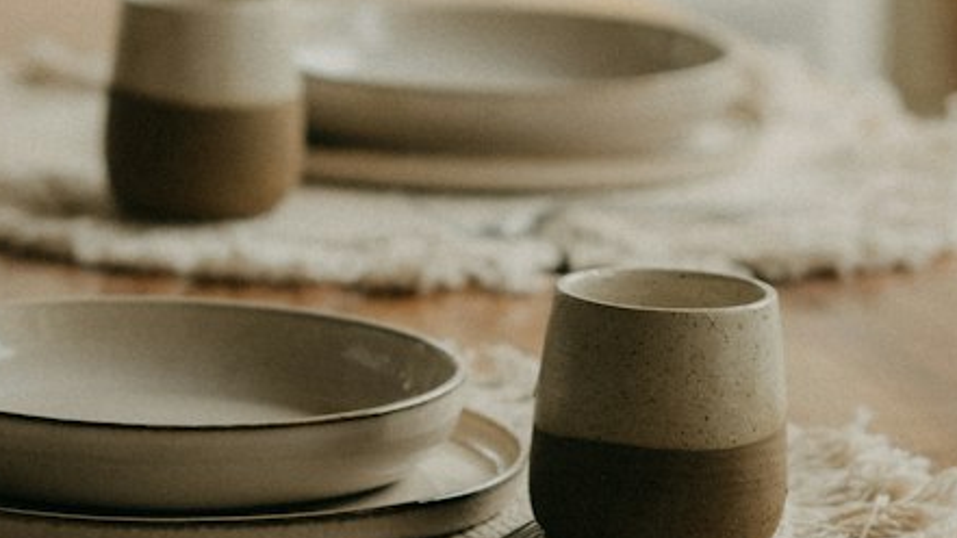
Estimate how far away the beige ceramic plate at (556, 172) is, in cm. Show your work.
Endpoints: (302, 180), (746, 152)
Real size ≈ 18.1 cm
Size in pixels = √((746 − 302)² + (180 − 152)²) = 445 px
Focal length ≈ 7460 px
Depth = focal length × real size ÷ size in pixels = 7460 × 18.1 ÷ 445 = 303.4 cm
